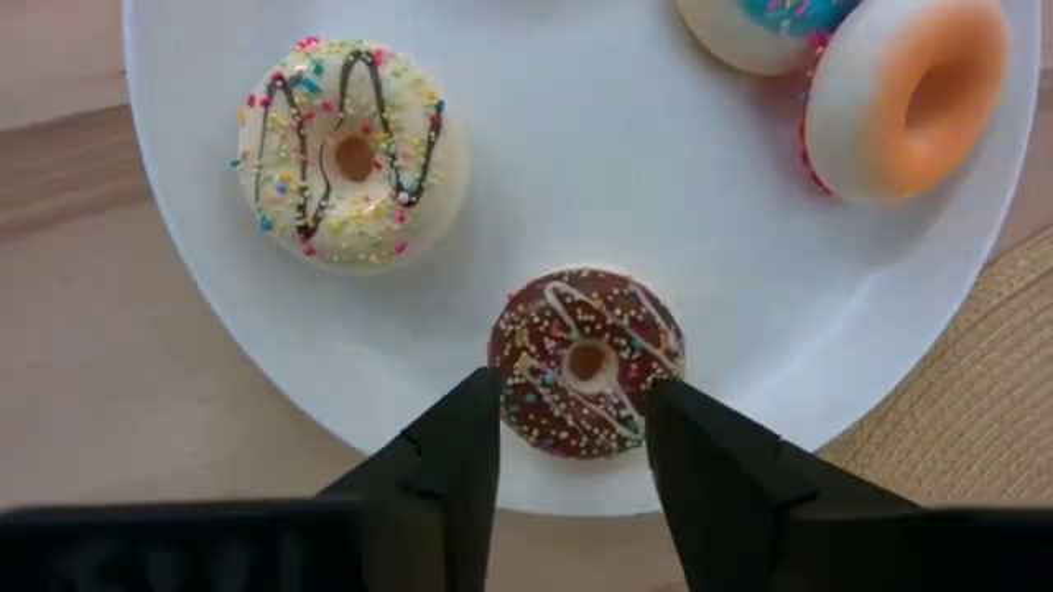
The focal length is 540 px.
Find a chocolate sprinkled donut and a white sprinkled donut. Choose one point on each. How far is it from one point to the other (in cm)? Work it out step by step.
Chocolate sprinkled donut: pixel (586, 337), depth ≈ 11.8 cm
White sprinkled donut: pixel (349, 163), depth ≈ 10.9 cm
Offset across the image ≈ 6.1 cm
Depth offset = 11.8 - 10.9 = 0.9 cm
Straight-line distance = √(offset across the image² + depth offset²) = √(6.1² + 0.9²) = 6.2 cm
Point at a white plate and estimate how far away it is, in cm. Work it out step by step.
Location: (637, 178)
Edge pixels: (168, 226), (997, 226)
Span in the image = 997 - 168 = 829 px
True span ≈ 18.7 cm
Depth = focal length · true span / span in the image = 540 · 18.7 / 829 = 12.2 cm
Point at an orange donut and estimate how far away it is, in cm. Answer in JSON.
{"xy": [909, 79], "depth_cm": 11.0}
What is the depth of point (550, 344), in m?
0.117
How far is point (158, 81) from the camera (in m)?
0.102
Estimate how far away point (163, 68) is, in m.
0.103
